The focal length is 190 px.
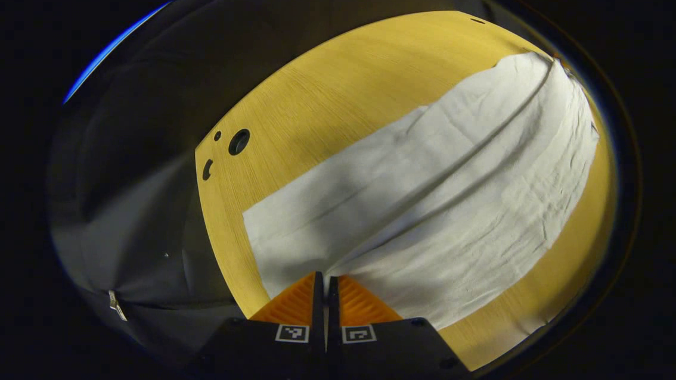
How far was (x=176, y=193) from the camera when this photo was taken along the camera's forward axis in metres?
0.33

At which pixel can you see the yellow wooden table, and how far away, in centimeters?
(335, 86), 24.4 centimeters

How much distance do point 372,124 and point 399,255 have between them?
0.517 feet

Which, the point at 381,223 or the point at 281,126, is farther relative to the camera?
the point at 281,126

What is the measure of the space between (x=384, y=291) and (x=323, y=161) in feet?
0.53

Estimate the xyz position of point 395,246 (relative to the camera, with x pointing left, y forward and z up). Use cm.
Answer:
(-4.3, 13.0, -4.7)

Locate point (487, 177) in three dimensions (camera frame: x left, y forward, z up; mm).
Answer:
(-125, 123, 12)

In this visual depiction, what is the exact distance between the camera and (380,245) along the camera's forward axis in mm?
137

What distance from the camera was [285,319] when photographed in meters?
0.07

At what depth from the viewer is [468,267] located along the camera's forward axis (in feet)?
0.37

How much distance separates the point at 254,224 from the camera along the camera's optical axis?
0.22 metres

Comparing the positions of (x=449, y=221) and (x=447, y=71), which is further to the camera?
(x=447, y=71)

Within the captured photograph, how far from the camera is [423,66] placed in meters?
0.20

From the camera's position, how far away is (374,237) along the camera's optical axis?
0.454 feet

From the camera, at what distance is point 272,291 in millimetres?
168

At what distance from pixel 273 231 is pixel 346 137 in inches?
5.73

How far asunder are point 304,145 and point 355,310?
0.21 meters
